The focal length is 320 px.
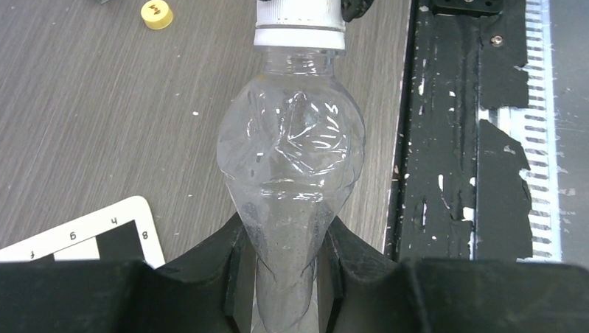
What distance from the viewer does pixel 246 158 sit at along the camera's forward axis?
0.099 meters

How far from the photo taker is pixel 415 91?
30.5 cm

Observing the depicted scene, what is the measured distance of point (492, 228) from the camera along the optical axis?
0.854 ft

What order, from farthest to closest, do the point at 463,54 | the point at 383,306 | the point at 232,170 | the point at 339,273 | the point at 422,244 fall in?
the point at 463,54 → the point at 422,244 → the point at 232,170 → the point at 339,273 → the point at 383,306

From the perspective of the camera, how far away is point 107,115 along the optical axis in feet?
1.011

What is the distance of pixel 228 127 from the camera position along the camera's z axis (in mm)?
106

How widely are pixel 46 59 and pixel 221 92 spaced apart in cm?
19.5

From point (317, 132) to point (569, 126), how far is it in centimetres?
30.7

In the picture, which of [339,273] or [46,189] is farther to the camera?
[46,189]

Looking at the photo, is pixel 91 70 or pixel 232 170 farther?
pixel 91 70

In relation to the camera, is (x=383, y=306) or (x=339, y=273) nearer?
(x=383, y=306)

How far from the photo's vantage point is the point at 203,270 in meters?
0.071

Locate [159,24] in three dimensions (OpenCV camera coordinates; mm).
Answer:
(-142, -150, 333)

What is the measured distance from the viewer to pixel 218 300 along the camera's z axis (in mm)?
61

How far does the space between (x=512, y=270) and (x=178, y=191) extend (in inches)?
10.99

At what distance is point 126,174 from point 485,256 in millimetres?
316

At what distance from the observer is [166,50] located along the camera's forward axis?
1.080ft

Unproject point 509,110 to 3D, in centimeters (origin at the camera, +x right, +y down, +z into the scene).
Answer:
(19.7, -5.1, 29.4)

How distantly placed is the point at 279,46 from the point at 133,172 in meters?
0.243

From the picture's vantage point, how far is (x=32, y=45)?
13.24 inches

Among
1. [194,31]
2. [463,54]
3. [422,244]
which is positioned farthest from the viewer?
[194,31]

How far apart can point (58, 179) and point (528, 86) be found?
1.470 ft

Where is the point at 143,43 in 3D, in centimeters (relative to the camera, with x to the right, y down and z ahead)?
(-15.9, -12.9, 33.3)
